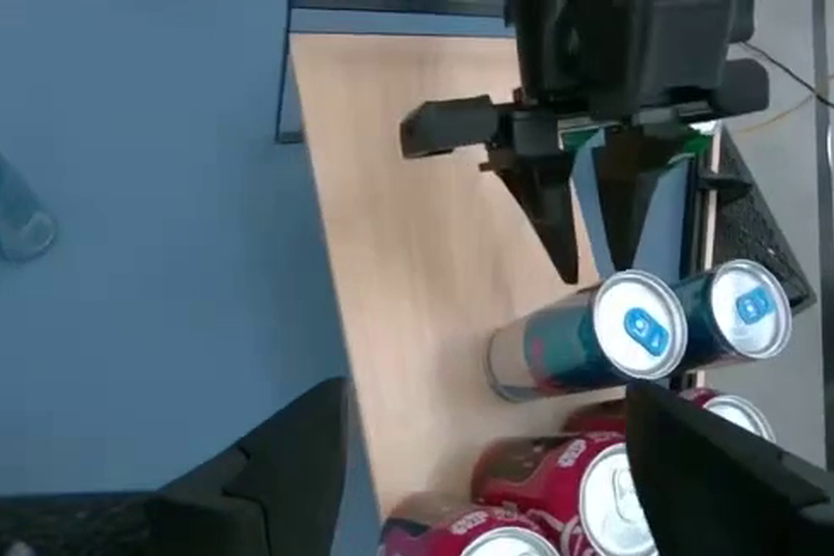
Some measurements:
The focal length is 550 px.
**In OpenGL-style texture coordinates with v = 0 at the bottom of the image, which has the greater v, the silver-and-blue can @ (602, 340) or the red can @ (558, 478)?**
the silver-and-blue can

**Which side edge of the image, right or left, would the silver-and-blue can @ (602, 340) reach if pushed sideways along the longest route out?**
left

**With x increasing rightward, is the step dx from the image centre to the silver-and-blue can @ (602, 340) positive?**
yes

